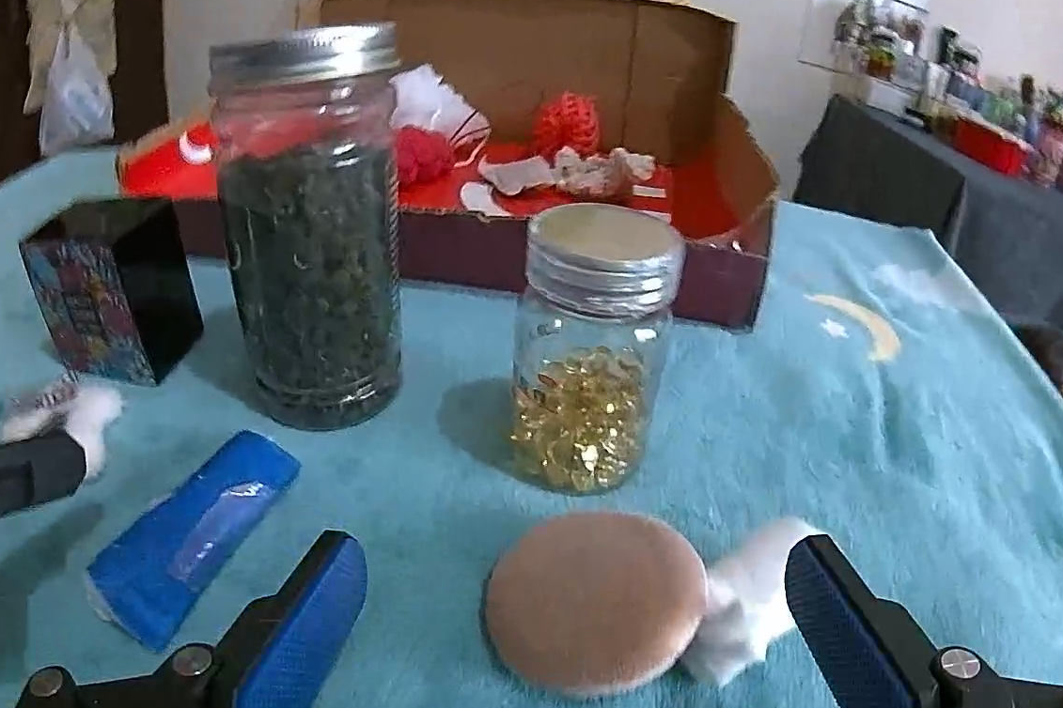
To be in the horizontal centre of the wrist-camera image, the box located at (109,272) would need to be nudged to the right.
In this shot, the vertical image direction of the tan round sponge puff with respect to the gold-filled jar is down.
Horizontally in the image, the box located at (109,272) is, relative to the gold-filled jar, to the left.
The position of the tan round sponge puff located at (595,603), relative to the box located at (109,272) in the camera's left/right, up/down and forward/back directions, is 17cm to the right, 9cm down and 4cm back.
